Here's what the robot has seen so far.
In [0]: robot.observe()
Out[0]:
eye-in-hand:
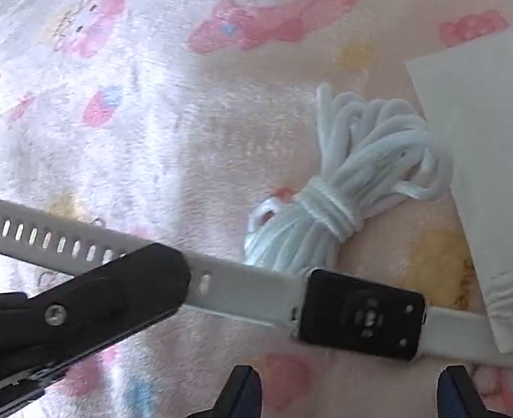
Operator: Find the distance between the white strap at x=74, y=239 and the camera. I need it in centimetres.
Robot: About 12.0 centimeters.
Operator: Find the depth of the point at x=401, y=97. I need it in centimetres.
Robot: About 15.8 centimeters.
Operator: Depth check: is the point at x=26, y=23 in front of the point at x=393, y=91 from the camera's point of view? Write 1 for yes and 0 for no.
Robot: 0
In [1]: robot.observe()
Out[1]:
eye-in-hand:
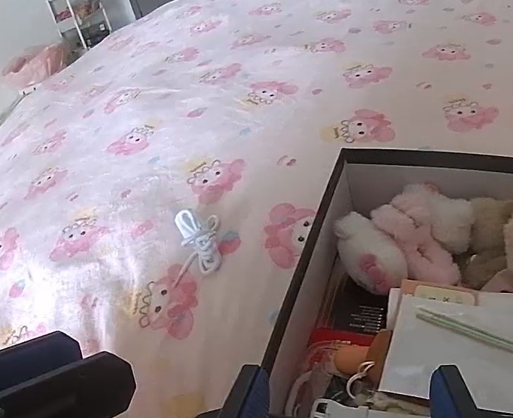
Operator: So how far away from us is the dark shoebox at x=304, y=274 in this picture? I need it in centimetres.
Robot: About 29.7 centimeters.
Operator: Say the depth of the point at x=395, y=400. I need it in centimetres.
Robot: About 22.5 centimeters.
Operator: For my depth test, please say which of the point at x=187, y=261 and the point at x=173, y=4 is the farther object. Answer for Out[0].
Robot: The point at x=173, y=4.
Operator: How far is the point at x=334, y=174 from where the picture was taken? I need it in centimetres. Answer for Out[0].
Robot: About 15.2 centimeters.
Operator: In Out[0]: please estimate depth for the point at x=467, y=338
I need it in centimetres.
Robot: About 11.6 centimeters.
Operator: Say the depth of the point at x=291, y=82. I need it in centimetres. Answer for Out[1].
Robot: About 72.2 centimeters.
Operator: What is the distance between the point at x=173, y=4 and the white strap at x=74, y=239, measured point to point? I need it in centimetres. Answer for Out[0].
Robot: About 19.2 centimeters.
